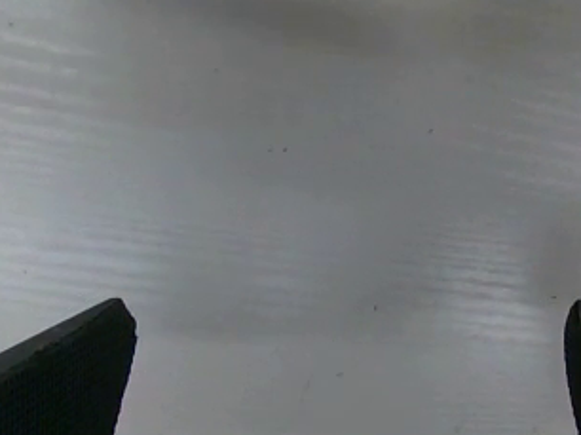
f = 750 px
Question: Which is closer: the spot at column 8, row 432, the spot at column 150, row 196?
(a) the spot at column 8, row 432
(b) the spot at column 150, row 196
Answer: (a) the spot at column 8, row 432

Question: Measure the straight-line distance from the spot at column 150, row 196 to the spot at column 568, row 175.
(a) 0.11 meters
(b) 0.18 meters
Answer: (a) 0.11 meters

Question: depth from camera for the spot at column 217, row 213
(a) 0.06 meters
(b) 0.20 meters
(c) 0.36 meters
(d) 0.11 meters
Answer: (b) 0.20 meters

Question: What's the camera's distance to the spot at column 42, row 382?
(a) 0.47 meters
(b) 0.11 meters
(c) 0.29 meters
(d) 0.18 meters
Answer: (b) 0.11 meters

